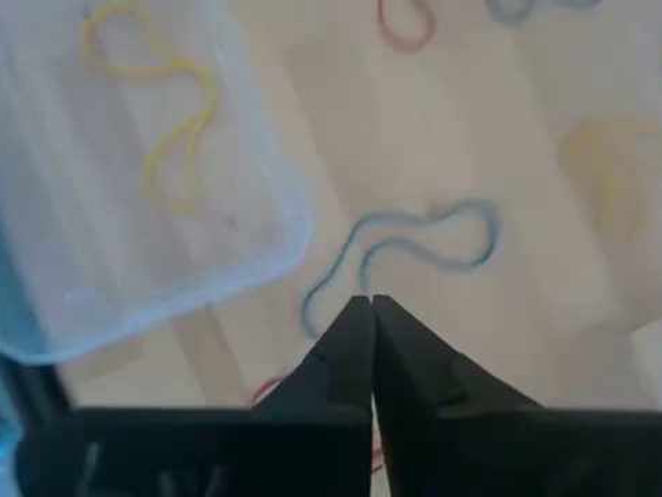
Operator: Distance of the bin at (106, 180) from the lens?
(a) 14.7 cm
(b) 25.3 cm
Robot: (b) 25.3 cm
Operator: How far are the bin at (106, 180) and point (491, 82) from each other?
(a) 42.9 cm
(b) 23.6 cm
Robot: (b) 23.6 cm
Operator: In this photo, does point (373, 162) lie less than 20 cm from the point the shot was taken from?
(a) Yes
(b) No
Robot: (b) No
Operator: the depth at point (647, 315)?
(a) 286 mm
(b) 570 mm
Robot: (a) 286 mm
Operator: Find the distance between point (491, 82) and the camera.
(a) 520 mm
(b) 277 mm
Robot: (b) 277 mm
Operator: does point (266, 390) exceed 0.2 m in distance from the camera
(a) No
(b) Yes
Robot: (b) Yes
